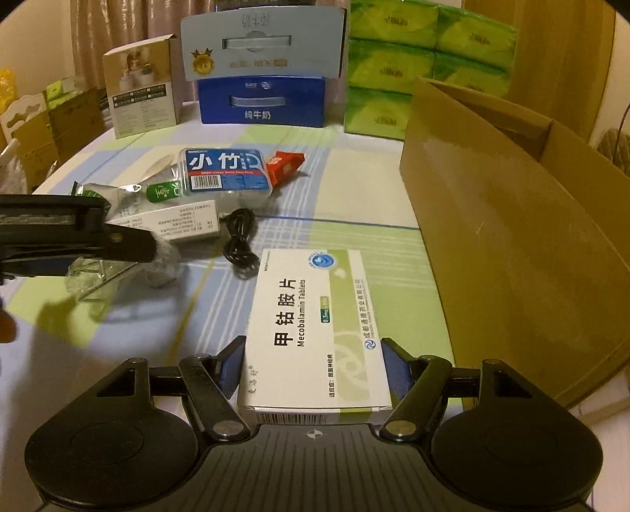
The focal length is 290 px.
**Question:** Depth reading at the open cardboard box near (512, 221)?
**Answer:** Along the camera's viewing axis, the open cardboard box near (512, 221) is 0.115 metres out.

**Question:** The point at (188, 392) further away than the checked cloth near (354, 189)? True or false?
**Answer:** False.

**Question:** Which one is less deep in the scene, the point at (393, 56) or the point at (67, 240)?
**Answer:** In the depth comparison of the point at (393, 56) and the point at (67, 240), the closer one is the point at (67, 240).

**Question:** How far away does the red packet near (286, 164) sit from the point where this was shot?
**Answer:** From the viewpoint of this photo, the red packet near (286, 164) is 0.303 metres away.

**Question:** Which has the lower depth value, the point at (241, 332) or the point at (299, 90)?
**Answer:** From the camera's viewpoint, the closer of the point at (241, 332) and the point at (299, 90) is the point at (241, 332).

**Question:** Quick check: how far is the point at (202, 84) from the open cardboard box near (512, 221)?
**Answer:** Straight-line distance, the point at (202, 84) to the open cardboard box near (512, 221): 0.513 metres.

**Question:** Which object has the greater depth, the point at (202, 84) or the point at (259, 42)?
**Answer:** Between the point at (202, 84) and the point at (259, 42), the greater distance from the camera belongs to the point at (202, 84).

